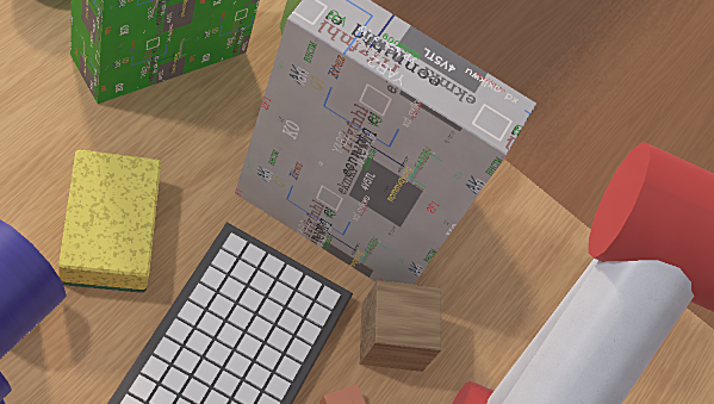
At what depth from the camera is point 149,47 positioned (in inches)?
38.10

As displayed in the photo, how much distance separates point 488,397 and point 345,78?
24.9cm

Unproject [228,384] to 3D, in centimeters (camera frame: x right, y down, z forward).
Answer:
(-10.6, 15.1, 89.6)

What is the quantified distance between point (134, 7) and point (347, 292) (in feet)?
1.00

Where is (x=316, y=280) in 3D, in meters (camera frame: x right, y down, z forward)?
(-0.036, 0.070, 0.961)

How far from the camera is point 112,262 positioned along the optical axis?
897mm

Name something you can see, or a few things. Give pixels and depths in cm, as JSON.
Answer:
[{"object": "sponge", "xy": [110, 222], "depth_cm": 91.3}]

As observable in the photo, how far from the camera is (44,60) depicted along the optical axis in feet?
3.33

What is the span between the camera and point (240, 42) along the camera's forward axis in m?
1.05

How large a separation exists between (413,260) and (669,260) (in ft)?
1.24

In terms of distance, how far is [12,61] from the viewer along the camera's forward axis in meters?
1.01

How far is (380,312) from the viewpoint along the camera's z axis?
914mm

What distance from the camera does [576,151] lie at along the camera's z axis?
188.0 centimetres

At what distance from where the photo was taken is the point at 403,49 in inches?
30.63
